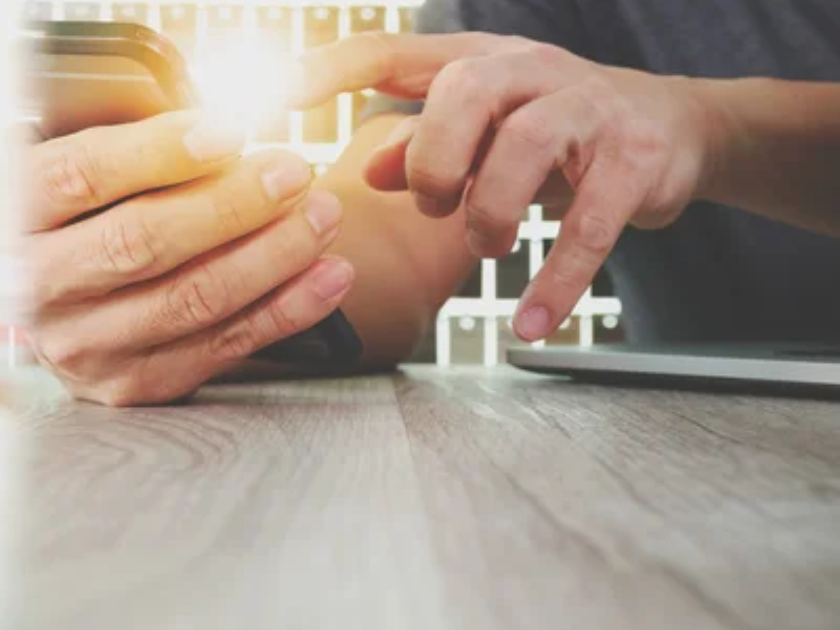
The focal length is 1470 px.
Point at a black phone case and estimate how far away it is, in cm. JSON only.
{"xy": [183, 93], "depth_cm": 49.7}
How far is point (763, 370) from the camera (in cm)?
50.4
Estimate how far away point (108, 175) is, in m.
0.495
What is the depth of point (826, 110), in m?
0.616
